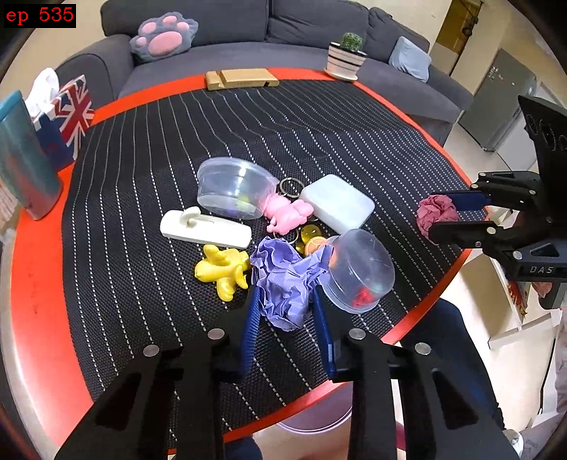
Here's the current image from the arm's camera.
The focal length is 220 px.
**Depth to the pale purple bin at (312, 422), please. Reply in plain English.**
Looks like 32.4 cm.

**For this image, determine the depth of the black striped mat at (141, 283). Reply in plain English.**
Roughly 13.3 cm from the viewpoint.

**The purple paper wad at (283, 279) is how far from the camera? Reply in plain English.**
Looks like 11.7 cm.

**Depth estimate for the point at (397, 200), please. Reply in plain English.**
I'd say 21.9 cm.

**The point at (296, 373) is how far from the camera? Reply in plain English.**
Around 12.1 cm.

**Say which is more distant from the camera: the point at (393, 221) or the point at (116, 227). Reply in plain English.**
The point at (393, 221) lies farther out.

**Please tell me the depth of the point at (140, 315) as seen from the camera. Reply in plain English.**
The depth is 12.2 cm.

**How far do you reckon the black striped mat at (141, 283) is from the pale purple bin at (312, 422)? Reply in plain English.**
Roughly 42.6 cm in a straight line.

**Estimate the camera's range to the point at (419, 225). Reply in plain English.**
Around 14.2 cm.

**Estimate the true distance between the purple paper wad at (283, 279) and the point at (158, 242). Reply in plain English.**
10.6 cm or so.

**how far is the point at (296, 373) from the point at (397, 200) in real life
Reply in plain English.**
The distance is about 20.3 cm.

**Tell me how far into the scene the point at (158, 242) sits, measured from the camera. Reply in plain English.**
Maybe 15.1 cm.

